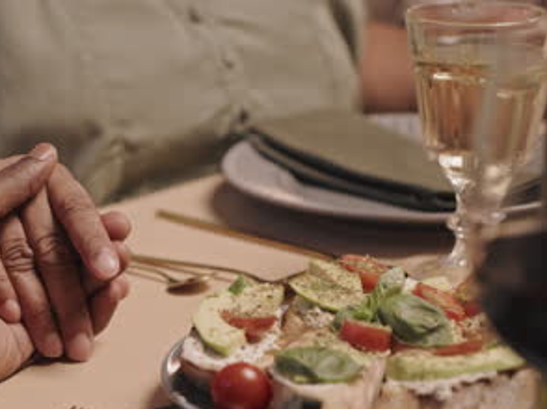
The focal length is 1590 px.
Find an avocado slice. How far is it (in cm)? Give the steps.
Position in the image: (451, 365)
Edge pixels: (386, 370), (521, 359)
Size in pixels = sqrt((521 - 386)^2 + (370 - 359)^2) = 135 px
True size ≈ 7.3 cm
Depth = focal length * true size / size in pixels = 1590 * 7.3 / 135 = 86.0 cm
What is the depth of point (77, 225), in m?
1.051
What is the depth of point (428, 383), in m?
0.845
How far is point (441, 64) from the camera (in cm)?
108.0
